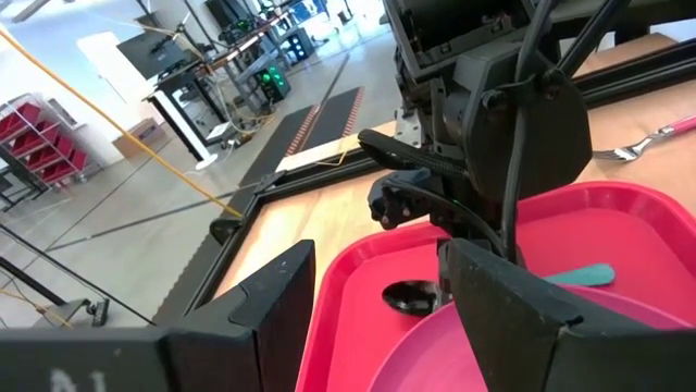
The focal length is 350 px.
With respect to the gripper tips, the lateral displacement of the red tray seen at (612, 223) is twenty-four centimetres right.
The forward offset of the red tray seen at (612, 223) from the gripper's fingertips along the gripper's pointing direction is twenty-one centimetres.
